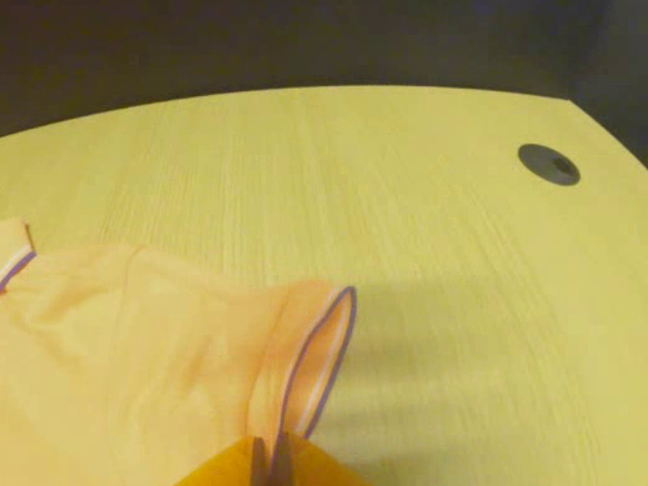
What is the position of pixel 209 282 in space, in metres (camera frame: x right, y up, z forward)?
(-0.059, -0.023, 0.198)

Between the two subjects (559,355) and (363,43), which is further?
(363,43)

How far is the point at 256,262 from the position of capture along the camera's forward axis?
0.21m

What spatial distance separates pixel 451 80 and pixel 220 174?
0.29 metres

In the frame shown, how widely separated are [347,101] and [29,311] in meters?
0.31

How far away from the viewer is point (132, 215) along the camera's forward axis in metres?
0.23

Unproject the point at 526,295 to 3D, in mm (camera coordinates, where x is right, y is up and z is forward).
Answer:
(112, -30, 199)

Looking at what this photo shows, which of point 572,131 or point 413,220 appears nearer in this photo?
point 413,220

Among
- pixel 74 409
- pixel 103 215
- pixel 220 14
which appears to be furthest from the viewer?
pixel 220 14

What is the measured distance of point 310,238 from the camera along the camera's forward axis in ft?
0.72

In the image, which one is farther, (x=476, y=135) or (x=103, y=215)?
(x=476, y=135)

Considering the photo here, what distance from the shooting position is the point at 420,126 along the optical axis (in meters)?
0.31

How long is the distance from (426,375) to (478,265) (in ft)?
0.26

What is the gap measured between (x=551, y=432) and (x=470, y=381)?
53 millimetres

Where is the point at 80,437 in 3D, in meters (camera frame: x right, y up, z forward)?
(-0.107, -0.098, 0.134)

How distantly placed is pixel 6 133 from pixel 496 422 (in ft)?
1.69

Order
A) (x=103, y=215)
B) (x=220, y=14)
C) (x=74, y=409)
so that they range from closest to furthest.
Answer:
(x=74, y=409), (x=103, y=215), (x=220, y=14)

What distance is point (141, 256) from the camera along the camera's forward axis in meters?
0.21

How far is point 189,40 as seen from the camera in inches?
12.07

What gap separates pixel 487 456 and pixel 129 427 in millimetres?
158

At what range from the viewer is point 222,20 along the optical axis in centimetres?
29.8

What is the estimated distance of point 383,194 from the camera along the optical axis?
24.9 centimetres

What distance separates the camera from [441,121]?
324 mm
